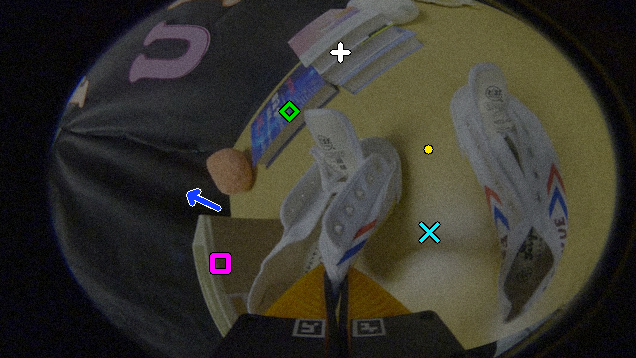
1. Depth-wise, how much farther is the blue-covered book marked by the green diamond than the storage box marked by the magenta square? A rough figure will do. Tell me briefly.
19 centimetres more distance.
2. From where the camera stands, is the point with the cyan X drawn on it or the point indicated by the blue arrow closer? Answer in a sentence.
The point with the cyan X drawn on it is nearer.
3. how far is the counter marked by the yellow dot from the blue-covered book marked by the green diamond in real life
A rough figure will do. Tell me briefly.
Best guess: 28 centimetres.
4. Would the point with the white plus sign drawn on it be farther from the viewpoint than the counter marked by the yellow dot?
yes
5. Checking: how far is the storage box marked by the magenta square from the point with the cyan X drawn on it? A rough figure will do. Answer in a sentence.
I get 24 centimetres.
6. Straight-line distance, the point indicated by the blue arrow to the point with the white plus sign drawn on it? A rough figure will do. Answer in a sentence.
I'd say 76 centimetres.
